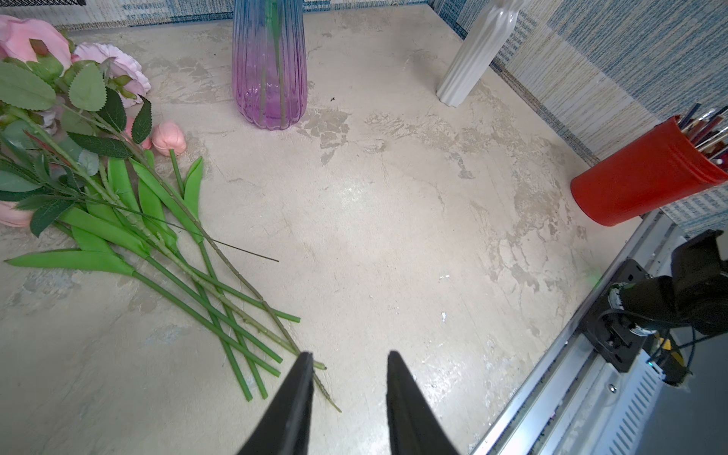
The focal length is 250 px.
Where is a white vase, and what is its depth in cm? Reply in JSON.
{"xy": [494, 24], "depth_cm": 39.6}
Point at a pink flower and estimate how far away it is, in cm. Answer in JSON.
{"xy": [125, 67], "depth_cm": 31.0}
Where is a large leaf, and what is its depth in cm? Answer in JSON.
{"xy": [87, 92], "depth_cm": 26.2}
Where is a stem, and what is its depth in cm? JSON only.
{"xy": [137, 275], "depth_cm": 25.3}
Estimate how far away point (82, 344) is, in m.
0.228
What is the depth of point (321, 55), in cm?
49.6
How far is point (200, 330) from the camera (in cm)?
25.4
